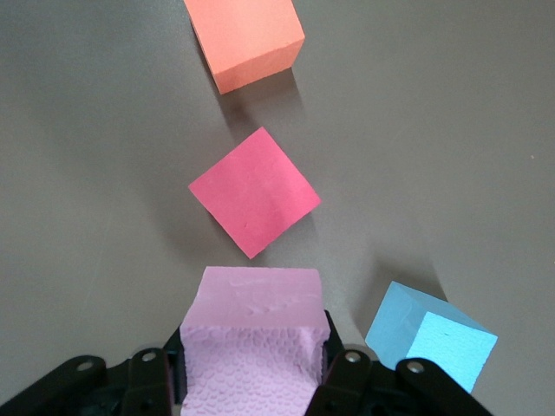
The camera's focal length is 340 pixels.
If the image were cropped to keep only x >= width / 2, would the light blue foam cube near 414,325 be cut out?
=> no
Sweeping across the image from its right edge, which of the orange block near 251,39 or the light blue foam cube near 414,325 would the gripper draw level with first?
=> the light blue foam cube
